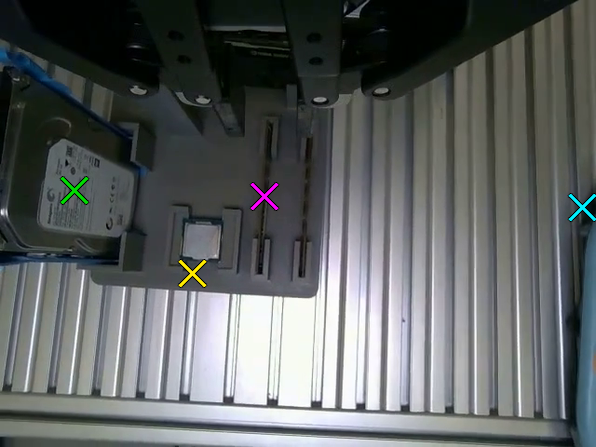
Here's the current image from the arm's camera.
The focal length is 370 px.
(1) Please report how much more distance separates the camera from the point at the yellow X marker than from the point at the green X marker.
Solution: 8.2 cm.
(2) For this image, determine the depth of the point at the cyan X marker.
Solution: 34.7 cm.
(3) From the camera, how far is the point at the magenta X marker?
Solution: 33.4 cm.
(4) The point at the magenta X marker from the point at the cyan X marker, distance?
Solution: 30.2 cm.
